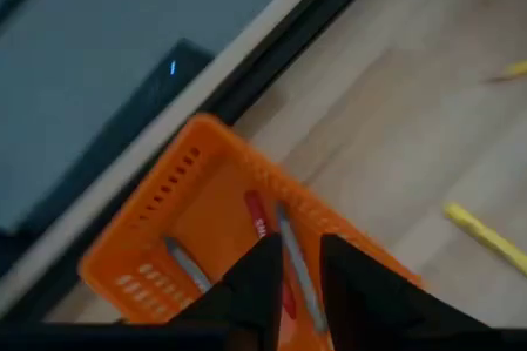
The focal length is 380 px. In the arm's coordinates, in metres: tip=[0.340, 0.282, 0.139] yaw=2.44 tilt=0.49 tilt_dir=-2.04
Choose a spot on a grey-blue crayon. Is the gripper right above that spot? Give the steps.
Grey-blue crayon: pixel (306, 290)
Spot straight below the gripper: (316, 245)
Error right in the picture ~ -0.007 m
Error up in the picture ~ -0.028 m
Picture right, in the arm's axes = (cos(yaw), sin(yaw)) = (cos(2.44), sin(2.44)) = (-0.764, 0.645)
Picture up, in the arm's axes = (-sin(yaw), cos(yaw)) = (-0.645, -0.764)
Move = error right * picture right + error up * picture up = -0.007 * (-0.764, 0.645) + (-0.028) * (-0.645, -0.764) = (0.023, 0.017) m
Target = tip + move = (0.340, 0.282) + (0.023, 0.017) = (0.363, 0.299) m
Distance to move = sqrt(0.023**2 + 0.017**2) = 0.029 m
Lined up (within 0.02 m)? 0.029 >= 0.02, so no
